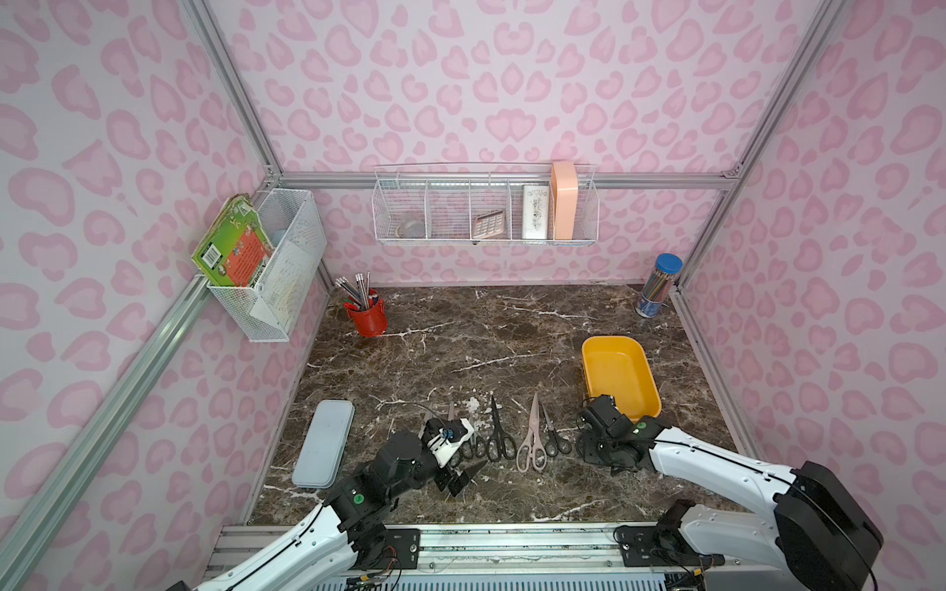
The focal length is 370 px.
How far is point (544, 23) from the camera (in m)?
0.744
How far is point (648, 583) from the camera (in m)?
0.713
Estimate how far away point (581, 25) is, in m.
0.746
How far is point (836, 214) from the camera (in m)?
0.731
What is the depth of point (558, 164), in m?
0.865
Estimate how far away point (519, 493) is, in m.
0.822
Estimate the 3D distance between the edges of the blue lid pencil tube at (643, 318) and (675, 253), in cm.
21.9
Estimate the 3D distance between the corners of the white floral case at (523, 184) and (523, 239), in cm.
13.7
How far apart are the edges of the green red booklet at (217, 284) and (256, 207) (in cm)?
18.5
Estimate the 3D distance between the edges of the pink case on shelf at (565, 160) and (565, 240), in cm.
18.7
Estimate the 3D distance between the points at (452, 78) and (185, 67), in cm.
51.0
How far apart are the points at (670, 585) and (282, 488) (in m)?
0.837
